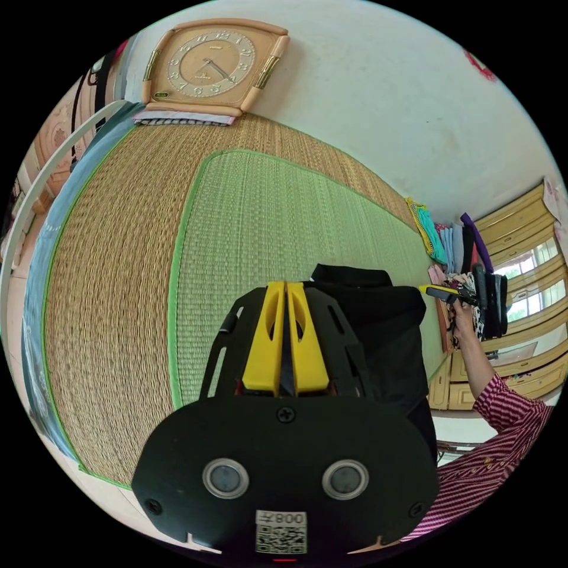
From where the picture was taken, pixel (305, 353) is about 72 millimetres away.
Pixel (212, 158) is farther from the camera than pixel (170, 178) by 39 millimetres.
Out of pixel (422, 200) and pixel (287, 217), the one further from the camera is pixel (422, 200).
